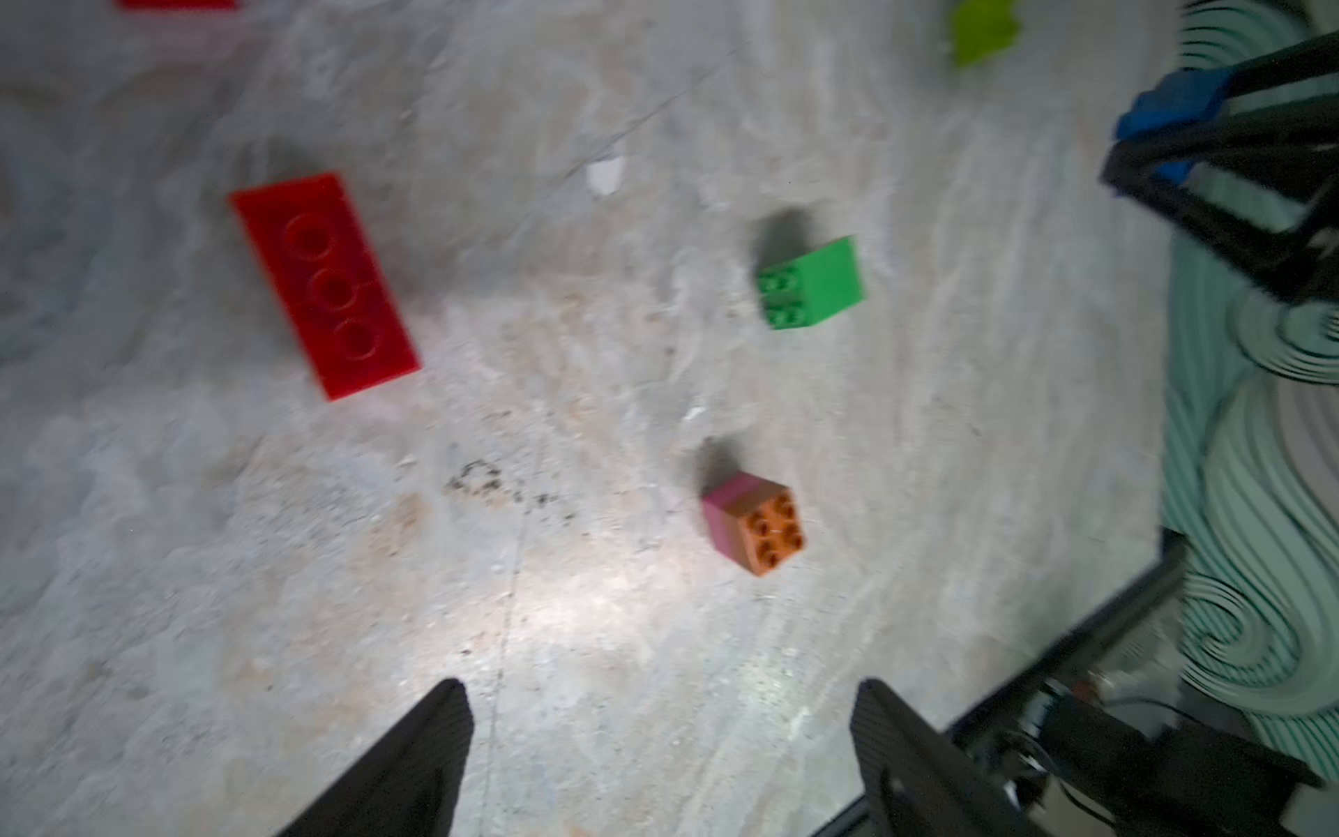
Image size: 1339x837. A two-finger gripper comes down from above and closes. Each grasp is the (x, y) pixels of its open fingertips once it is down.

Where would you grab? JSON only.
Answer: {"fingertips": [[704, 545], [773, 477]]}

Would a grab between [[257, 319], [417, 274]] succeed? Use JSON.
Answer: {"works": true}

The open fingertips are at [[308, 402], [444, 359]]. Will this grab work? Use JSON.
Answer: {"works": true}

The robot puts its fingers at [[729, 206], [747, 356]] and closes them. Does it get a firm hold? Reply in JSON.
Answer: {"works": false, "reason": "misses"}

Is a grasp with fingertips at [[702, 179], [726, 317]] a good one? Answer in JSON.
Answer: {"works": false, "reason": "misses"}

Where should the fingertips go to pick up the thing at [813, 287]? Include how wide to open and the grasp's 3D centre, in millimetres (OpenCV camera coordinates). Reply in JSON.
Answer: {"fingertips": [[782, 236], [808, 338]], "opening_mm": 53, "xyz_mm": [74, -70, 256]}

